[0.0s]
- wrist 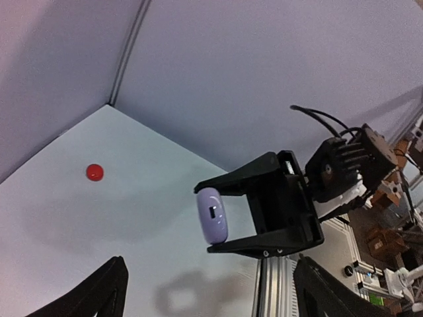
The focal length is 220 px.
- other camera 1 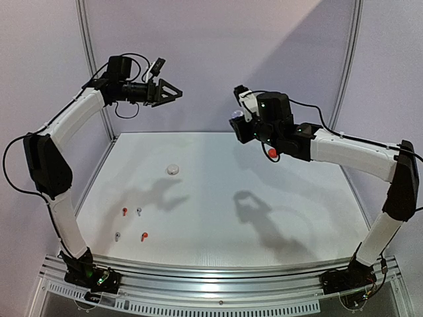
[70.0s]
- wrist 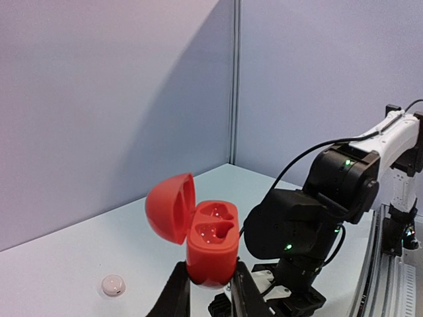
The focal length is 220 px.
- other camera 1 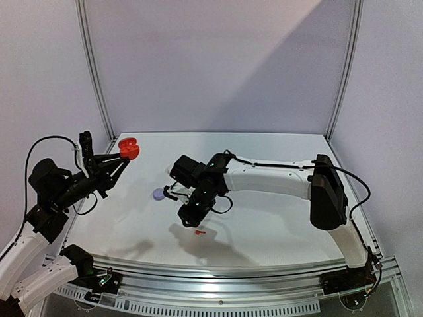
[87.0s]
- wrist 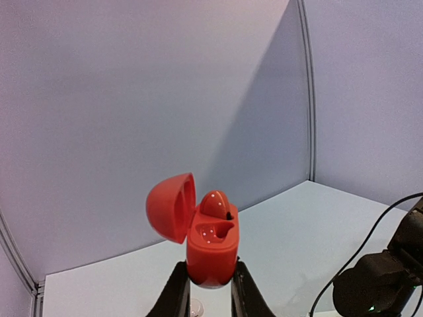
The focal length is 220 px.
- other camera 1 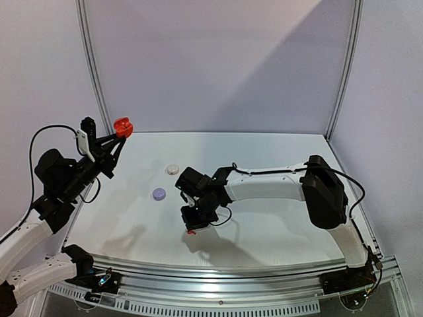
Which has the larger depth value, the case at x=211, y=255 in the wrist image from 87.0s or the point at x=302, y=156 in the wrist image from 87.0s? The point at x=302, y=156 in the wrist image from 87.0s lies farther out.
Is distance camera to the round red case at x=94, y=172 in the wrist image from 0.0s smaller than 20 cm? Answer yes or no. No.
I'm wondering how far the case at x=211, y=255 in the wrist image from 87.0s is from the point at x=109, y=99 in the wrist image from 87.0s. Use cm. roughly 54.0 cm
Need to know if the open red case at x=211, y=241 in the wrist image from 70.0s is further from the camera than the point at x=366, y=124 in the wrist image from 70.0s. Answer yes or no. No.
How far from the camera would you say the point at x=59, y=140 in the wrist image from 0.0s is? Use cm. About 56.5 cm from the camera.
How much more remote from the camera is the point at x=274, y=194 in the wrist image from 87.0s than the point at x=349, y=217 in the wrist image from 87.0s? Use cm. Looks like 26.3 cm.
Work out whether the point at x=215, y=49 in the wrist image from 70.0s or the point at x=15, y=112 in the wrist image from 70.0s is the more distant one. That would be the point at x=215, y=49 in the wrist image from 70.0s.
